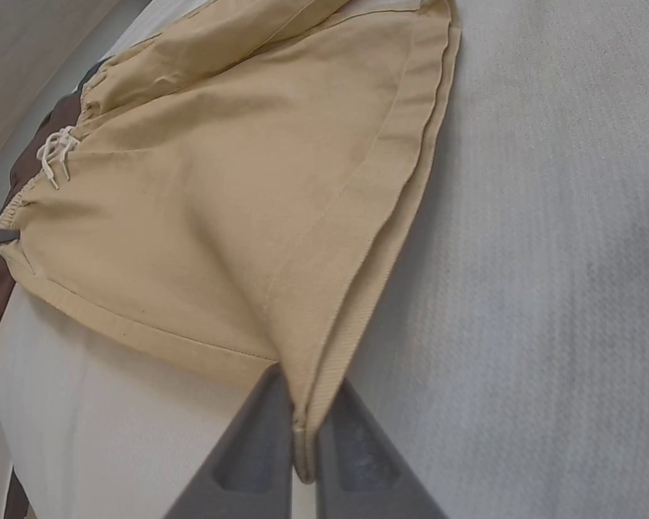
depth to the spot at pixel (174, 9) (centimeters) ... 51
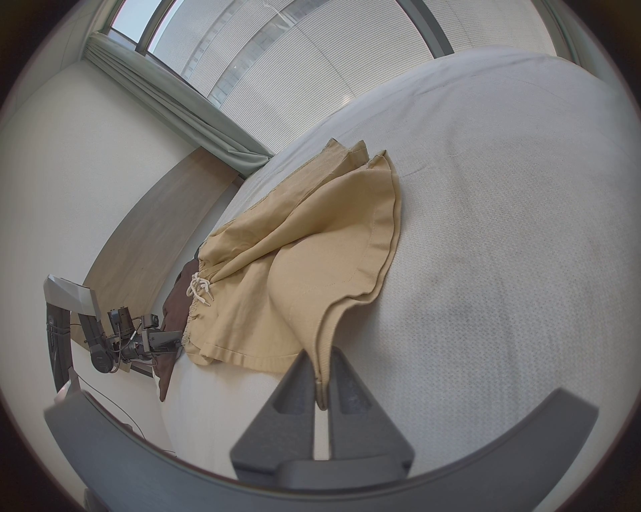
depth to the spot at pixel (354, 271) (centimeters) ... 12
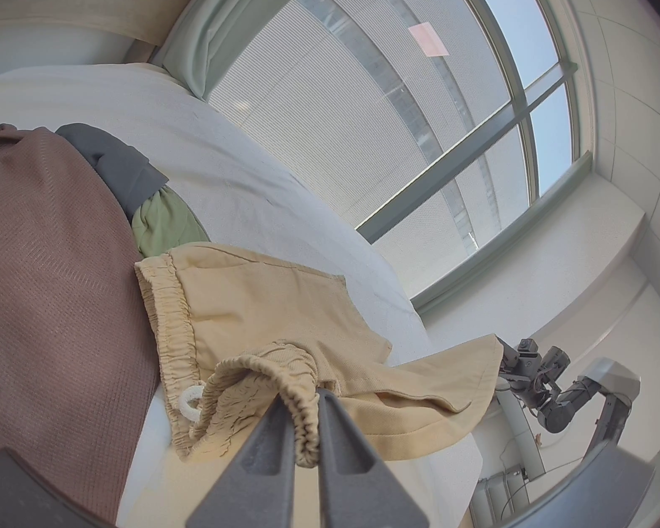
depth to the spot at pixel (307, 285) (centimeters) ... 40
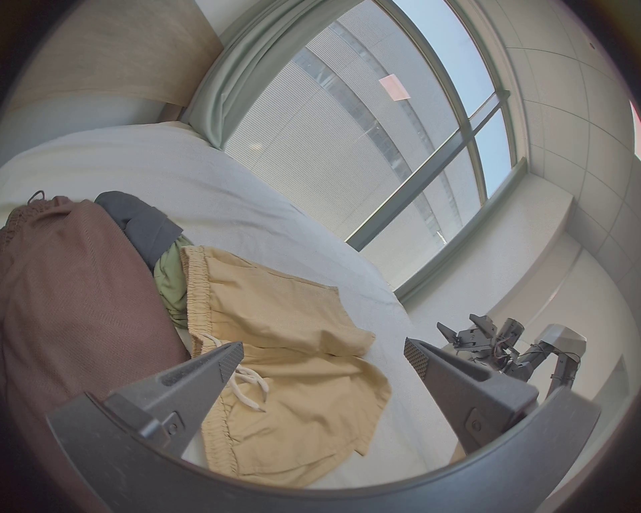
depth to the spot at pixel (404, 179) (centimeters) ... 137
